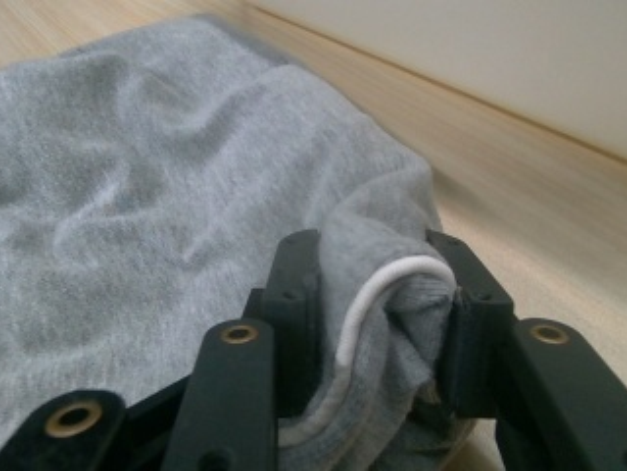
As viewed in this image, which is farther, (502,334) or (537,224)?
(537,224)

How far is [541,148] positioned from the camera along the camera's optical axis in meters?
0.14

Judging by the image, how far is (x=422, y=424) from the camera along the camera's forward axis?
8.4 centimetres

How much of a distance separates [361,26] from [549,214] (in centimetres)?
10.0

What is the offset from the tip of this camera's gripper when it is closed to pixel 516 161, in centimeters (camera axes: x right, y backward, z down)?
(5.3, -2.4, -3.0)

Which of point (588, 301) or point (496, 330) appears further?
point (588, 301)

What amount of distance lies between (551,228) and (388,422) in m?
0.08

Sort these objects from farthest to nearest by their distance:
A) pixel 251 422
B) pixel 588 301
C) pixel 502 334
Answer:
1. pixel 588 301
2. pixel 502 334
3. pixel 251 422

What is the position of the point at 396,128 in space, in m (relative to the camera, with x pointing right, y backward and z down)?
(0.031, -0.157, -0.040)

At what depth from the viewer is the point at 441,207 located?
13.5cm

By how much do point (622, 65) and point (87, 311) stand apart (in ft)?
0.49

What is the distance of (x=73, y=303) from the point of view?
0.387ft

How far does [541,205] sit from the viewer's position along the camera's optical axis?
126mm

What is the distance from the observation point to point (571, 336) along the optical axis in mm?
66

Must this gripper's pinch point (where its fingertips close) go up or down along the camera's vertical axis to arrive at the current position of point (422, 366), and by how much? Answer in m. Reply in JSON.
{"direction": "down", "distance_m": 0.018}

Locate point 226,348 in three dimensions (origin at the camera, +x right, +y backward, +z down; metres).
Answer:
(-0.013, -0.066, 0.017)

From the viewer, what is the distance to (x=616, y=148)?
0.12 meters

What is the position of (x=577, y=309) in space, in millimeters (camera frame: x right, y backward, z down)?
(69, -109, 19)

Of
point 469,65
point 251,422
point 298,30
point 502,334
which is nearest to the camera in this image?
point 251,422

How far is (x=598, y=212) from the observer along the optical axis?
120 mm

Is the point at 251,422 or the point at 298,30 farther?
the point at 298,30

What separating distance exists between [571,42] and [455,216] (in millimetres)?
55

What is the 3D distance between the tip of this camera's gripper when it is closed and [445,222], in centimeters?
3.6

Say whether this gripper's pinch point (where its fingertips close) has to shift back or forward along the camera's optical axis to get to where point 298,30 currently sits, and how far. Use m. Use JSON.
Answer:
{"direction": "forward", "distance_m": 0.092}

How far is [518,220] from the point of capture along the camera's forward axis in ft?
0.41

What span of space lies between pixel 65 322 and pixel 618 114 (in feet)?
0.52

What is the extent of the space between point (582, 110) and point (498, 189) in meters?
0.03
